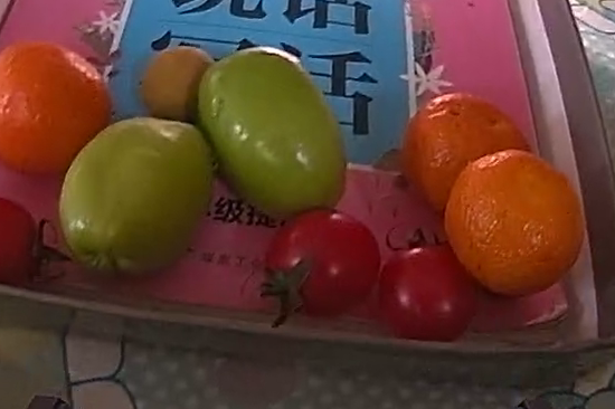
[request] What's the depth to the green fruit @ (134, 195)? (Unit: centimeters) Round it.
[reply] About 17 cm
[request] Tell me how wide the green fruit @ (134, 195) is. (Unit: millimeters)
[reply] About 40 mm
